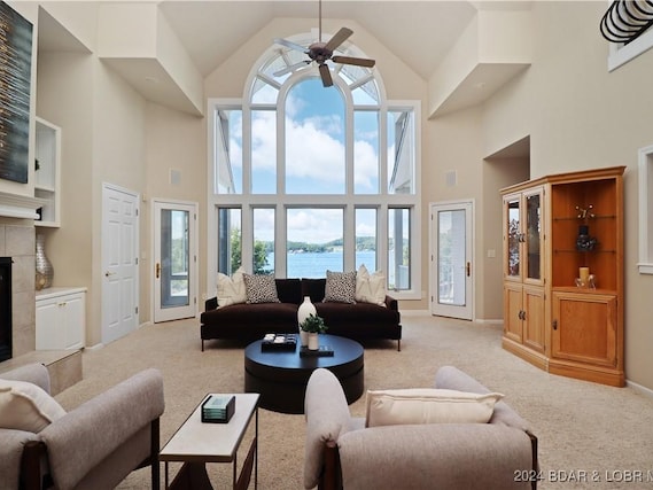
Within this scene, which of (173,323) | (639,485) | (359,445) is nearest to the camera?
(359,445)

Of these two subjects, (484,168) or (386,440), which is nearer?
(386,440)

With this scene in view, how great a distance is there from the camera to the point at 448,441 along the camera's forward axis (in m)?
1.21

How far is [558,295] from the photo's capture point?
12.6 feet

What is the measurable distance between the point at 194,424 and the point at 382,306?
3385 millimetres

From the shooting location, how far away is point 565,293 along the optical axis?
12.4ft

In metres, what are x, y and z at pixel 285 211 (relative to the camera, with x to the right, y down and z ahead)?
(-0.79, -0.63, 6.83)

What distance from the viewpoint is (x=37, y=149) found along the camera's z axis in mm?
4281

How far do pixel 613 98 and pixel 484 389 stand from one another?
3.58 meters

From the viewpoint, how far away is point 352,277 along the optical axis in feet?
17.0

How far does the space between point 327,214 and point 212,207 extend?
2.16 metres

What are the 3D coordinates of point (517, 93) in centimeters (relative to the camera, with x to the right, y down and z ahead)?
(272, -217, 531)

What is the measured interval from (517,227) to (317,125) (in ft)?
13.4

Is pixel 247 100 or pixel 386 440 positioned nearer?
pixel 386 440

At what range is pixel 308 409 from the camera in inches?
60.4

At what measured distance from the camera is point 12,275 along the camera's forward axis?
3.20m

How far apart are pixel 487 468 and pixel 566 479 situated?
137cm

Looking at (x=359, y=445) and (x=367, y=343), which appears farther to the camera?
(x=367, y=343)

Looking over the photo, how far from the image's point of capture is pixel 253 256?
269 inches

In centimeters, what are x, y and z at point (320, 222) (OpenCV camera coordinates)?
(-12, -44, 698)

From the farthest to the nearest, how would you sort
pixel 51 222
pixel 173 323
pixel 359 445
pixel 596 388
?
pixel 173 323, pixel 51 222, pixel 596 388, pixel 359 445

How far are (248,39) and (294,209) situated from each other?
10.7 feet

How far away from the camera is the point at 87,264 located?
4.45m
